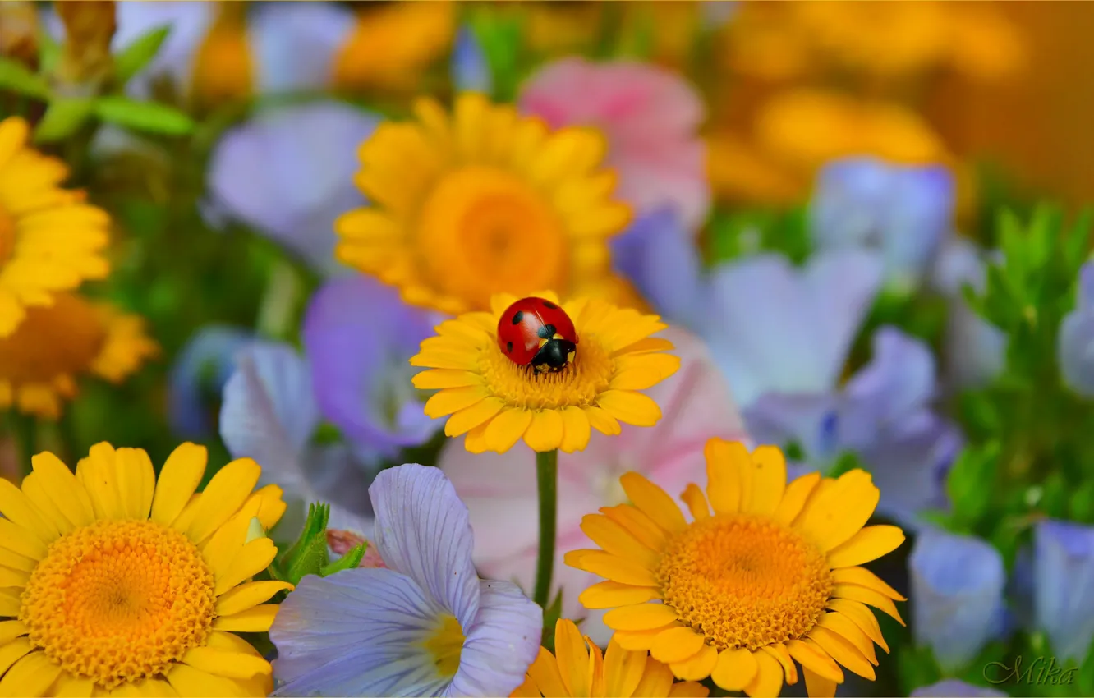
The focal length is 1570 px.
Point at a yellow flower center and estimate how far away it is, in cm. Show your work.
Pixel: (119, 599)
Edge pixels: (19, 617), (213, 586)
Apparent size = sqrt((213 - 19)^2 + (617 - 586)^2) = 196 px
Real size: about 1.4 cm
Distance from the camera = focal length * real size / apparent size = 1570 * 1.4 / 196 = 11.2 cm
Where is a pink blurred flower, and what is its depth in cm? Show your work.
Pixel: (590, 478)
Edge pixels: (475, 555), (728, 391)
Apparent size = sqrt((728 - 475)^2 + (555 - 391)^2) = 302 px
Real size: about 2.7 cm
Distance from the camera = focal length * real size / apparent size = 1570 * 2.7 / 302 = 14.0 cm
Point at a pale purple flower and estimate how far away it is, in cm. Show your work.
Pixel: (287, 438)
Edge pixels: (237, 355), (365, 536)
Apparent size = sqrt((365 - 237)^2 + (536 - 355)^2) = 222 px
Real size: about 2.0 cm
Distance from the camera = focal length * real size / apparent size = 1570 * 2.0 / 222 = 14.1 cm
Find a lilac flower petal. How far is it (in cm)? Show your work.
Pixel: (366, 363)
Edge pixels: (342, 278), (393, 453)
Apparent size = sqrt((393 - 342)^2 + (453 - 278)^2) = 182 px
Real size: about 1.8 cm
Distance from the camera = focal length * real size / apparent size = 1570 * 1.8 / 182 = 15.5 cm
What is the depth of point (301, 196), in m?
0.169
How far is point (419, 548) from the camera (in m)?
0.117
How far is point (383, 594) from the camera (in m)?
0.116
